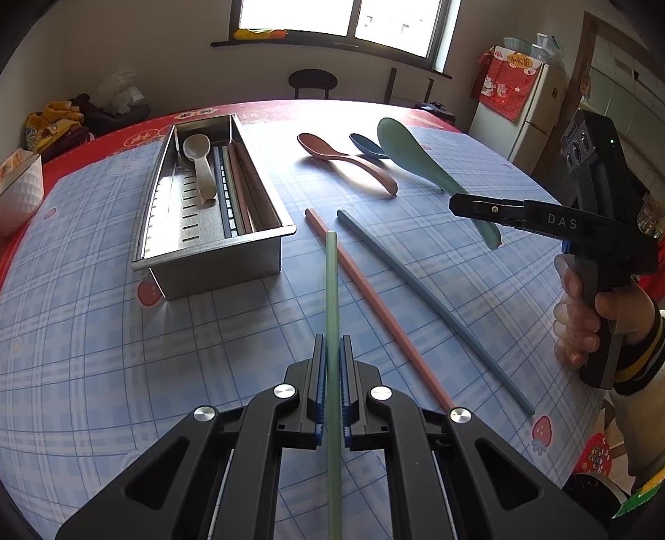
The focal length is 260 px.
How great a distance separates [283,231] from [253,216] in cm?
7.9

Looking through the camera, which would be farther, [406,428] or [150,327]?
[150,327]

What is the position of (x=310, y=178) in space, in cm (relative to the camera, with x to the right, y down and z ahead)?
(-2.3, -9.8, 26.6)

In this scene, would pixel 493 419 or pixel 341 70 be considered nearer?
pixel 493 419

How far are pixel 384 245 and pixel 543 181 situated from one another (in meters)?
2.329

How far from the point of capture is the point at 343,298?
0.166 meters

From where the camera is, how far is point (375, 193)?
264mm

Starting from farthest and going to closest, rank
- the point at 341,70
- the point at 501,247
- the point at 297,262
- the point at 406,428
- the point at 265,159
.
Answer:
the point at 341,70, the point at 265,159, the point at 501,247, the point at 297,262, the point at 406,428

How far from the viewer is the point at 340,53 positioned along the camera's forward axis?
3.397 feet

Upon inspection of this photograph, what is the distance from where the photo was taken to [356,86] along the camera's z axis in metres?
1.225

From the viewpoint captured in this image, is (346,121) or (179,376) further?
(346,121)

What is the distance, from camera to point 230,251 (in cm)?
13.7

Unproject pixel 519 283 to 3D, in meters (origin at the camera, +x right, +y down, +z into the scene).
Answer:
(0.182, 0.012, 0.205)

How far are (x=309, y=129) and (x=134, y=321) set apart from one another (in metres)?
0.382

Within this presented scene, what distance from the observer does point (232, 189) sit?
0.227 metres

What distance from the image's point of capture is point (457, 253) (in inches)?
8.56

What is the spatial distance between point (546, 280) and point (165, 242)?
1.234 feet

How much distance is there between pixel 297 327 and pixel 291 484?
0.289 feet

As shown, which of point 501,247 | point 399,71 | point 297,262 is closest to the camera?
point 297,262

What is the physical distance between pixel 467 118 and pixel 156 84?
2.196 metres

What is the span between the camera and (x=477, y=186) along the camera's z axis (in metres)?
0.343

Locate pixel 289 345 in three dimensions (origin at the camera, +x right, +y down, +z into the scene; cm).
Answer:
(-2.4, 4.2, 13.8)

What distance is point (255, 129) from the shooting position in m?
0.365
